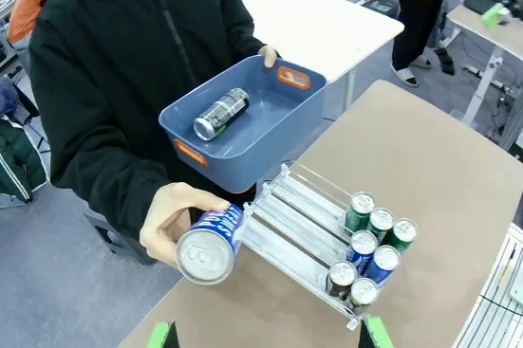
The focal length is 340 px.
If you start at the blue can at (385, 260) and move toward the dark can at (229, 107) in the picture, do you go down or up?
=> up
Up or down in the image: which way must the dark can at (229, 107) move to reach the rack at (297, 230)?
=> down
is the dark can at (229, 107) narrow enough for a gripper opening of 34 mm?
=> No.
